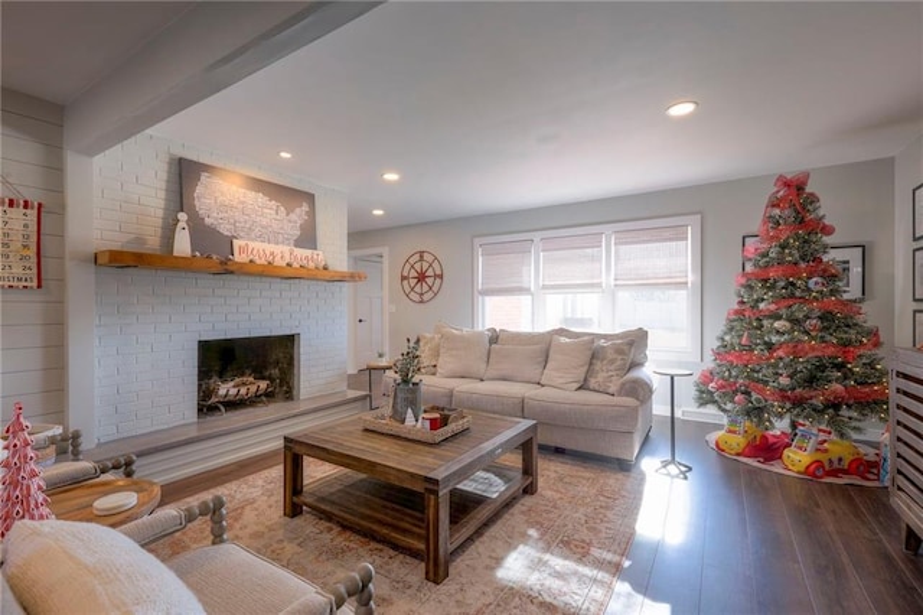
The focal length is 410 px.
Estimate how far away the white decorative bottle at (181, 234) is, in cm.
295.1
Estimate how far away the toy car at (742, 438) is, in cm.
318.2
